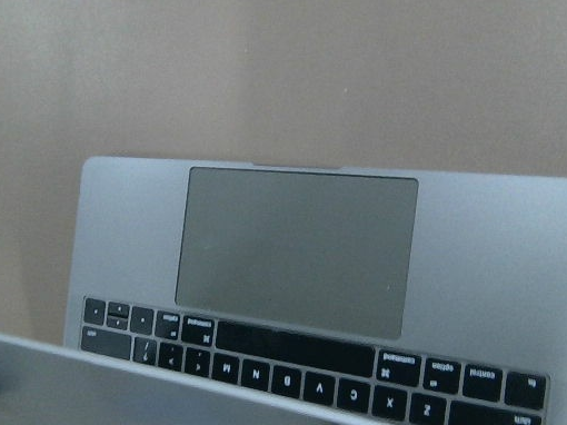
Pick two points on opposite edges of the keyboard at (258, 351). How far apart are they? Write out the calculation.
True size ≈ 27.4 cm
Opposite edges: (83, 311), (544, 417)
Size in the image = sqrt((544 - 83)^2 + (417 - 311)^2) = 473 px
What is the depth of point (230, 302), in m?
0.301
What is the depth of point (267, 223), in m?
0.295
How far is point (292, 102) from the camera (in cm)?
30.0
